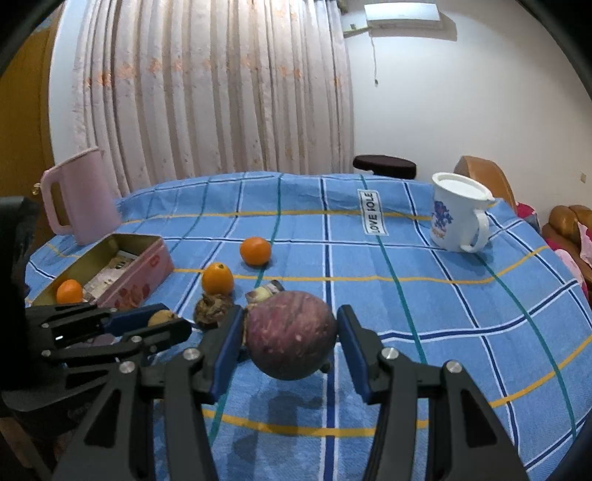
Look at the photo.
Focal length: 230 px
Q1. Please report the distance between the lens and pixel [473, 321].
1: 16 centimeters 2: 8 centimeters
A1. 1: 16 centimeters

Q2. Seen from the camera, which is farther off, pixel [319, 392] or pixel [163, 112]?
1: pixel [319, 392] 2: pixel [163, 112]
A2. 2: pixel [163, 112]

Q3. Which object, pixel [288, 188] or pixel [319, 112], has more distance to the camera?
1: pixel [288, 188] 2: pixel [319, 112]
A3. 2: pixel [319, 112]

Q4. is pixel [281, 388] closer than 30 centimeters to the camera
1: Yes 2: No
A4. 1: Yes

Q5. Taking 20 centimeters as the threshold, is pixel [212, 436] beyond it from the camera?
1: No 2: Yes
A5. 1: No

